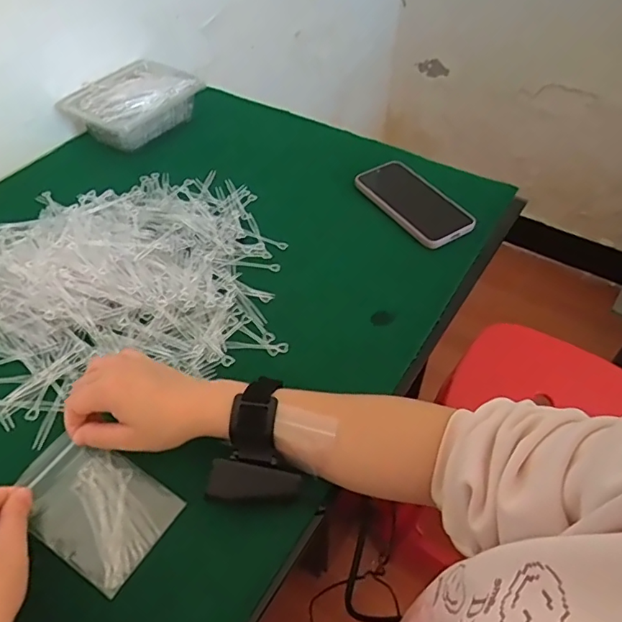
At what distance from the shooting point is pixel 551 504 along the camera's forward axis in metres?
0.313

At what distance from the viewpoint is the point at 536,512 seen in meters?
0.314

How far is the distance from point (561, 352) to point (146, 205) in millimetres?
701

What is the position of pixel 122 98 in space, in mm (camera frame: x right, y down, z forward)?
(-257, -289, 727)

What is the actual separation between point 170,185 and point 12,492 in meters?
0.430

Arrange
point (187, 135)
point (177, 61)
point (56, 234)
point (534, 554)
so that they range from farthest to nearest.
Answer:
point (177, 61) > point (187, 135) > point (56, 234) > point (534, 554)

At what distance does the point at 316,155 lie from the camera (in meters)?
0.722

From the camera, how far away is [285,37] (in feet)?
3.706

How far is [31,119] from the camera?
75.0 centimetres

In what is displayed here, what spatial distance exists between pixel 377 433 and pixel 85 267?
35.2cm

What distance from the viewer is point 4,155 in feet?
2.386

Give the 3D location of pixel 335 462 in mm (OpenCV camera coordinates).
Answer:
(19, 119, 418)

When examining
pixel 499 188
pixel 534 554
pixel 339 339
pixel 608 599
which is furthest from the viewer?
pixel 499 188

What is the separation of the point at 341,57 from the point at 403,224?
805mm

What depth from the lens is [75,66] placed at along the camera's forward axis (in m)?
0.787

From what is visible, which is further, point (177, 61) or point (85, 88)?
point (177, 61)

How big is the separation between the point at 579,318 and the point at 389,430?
1326 millimetres

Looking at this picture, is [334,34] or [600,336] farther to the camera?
[600,336]

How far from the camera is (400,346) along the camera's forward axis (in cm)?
53.4

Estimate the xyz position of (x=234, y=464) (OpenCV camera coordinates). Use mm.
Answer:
(-59, 119, 409)

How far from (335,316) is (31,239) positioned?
355mm

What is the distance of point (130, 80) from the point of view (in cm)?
77.4
